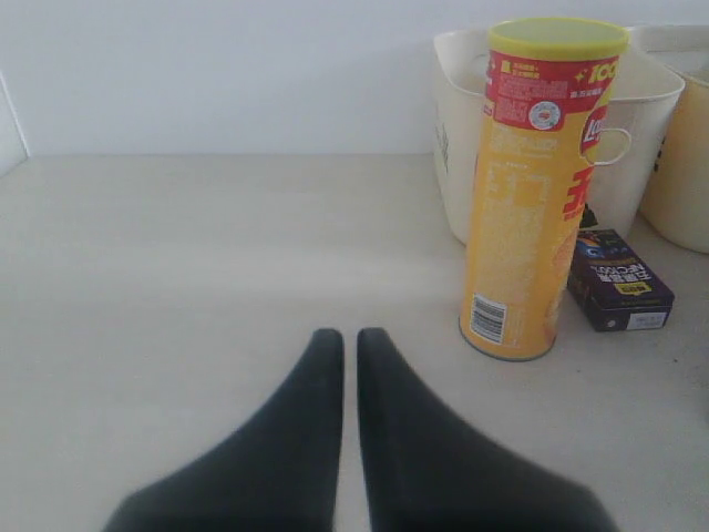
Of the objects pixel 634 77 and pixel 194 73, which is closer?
pixel 634 77

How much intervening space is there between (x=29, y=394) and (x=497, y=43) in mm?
355

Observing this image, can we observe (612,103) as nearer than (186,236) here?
Yes

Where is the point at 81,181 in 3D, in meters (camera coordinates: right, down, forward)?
(-0.312, -0.069, 0.634)

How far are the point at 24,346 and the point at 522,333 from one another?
0.35 m

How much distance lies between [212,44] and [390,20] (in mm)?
200

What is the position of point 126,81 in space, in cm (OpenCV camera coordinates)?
(-26.3, -18.7, 64.2)

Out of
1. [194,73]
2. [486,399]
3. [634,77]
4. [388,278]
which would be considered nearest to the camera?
[486,399]

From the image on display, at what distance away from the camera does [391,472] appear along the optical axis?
0.204ft

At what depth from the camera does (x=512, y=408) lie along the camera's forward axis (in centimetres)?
33.4

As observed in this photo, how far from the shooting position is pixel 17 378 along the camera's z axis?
36.8cm

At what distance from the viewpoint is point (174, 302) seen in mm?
433

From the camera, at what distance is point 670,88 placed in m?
0.42

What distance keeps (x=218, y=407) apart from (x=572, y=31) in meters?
0.29

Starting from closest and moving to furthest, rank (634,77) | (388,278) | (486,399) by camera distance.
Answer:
(486,399)
(388,278)
(634,77)

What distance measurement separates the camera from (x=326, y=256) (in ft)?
1.58

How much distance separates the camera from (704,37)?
0.58 metres

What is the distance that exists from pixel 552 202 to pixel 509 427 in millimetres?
133

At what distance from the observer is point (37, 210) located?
57.5 cm

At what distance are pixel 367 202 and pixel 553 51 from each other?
12.54 inches

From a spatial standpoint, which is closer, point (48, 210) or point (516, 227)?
point (516, 227)

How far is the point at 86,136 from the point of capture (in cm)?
68.2

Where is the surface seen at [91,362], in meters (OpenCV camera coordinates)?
(-0.179, 0.084, 0.379)
